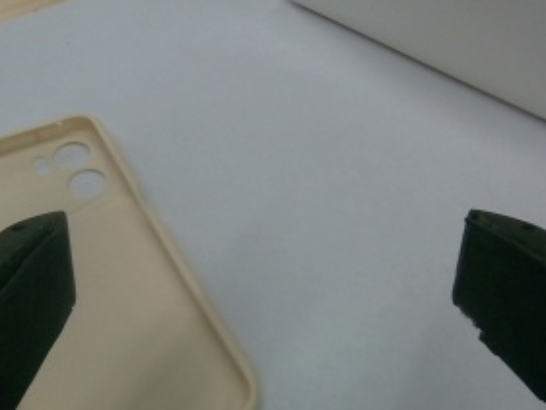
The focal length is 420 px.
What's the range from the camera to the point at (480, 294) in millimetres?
about 92 millimeters
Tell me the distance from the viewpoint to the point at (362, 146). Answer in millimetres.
about 249 millimeters
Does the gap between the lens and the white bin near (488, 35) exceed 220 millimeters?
yes
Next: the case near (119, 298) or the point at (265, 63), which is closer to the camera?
the case near (119, 298)
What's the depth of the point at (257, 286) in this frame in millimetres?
about 180 millimeters
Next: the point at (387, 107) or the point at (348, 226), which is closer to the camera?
the point at (348, 226)
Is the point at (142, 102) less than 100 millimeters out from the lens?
no
